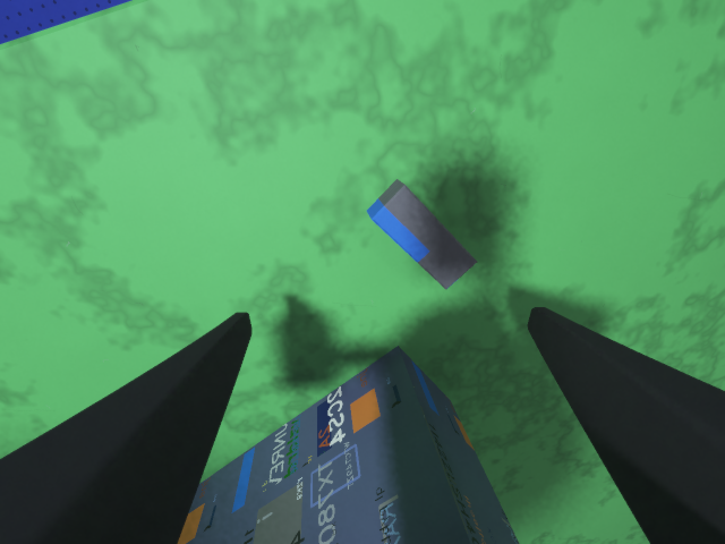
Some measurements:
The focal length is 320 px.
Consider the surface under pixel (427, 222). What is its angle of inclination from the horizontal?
1°
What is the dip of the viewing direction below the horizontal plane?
64°
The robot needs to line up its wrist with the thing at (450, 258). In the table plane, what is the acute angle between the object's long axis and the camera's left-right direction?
44°
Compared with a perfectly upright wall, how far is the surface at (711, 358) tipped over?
90°
